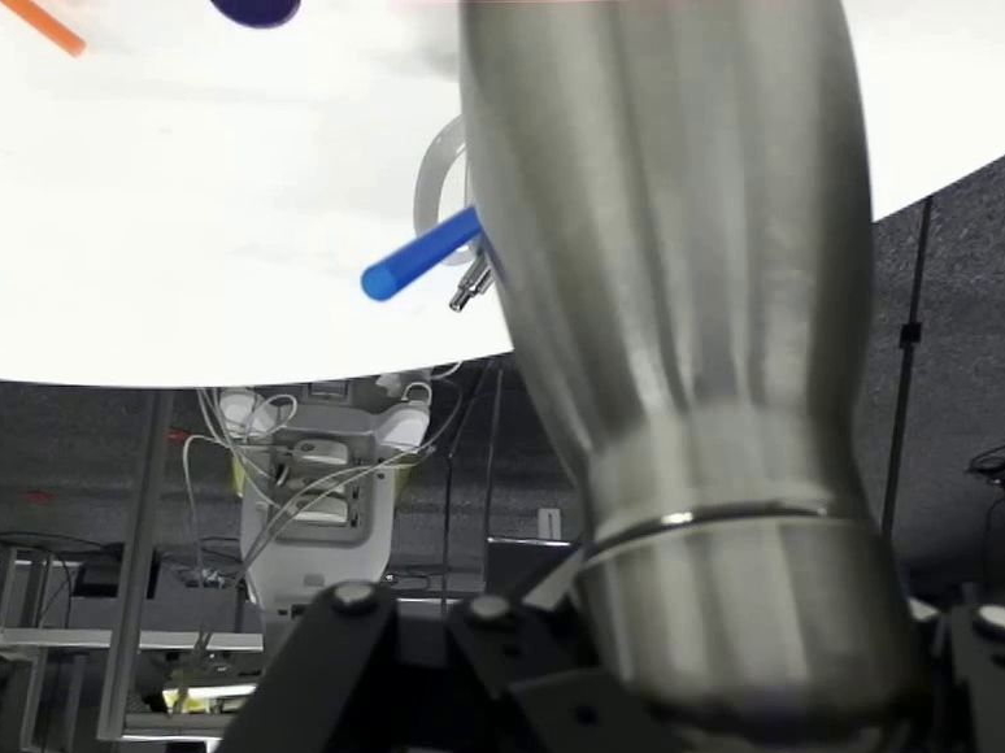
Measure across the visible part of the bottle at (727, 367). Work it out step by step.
Real span ≈ 4.6 cm
Edges: (531, 390), (863, 352)
Apparent span = √((863 - 531)² + (390 - 352)²) = 334 px
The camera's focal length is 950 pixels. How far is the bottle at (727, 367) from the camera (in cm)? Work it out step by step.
Depth = focal length · real span / apparent span = 950 · 4.6 / 334 = 13.1 cm
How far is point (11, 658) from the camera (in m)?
4.704
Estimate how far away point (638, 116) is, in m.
0.125
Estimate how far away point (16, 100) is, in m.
0.463
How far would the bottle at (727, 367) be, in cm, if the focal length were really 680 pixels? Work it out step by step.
Depth = focal length · real span / apparent span = 680 · 4.6 / 334 = 9.4 cm
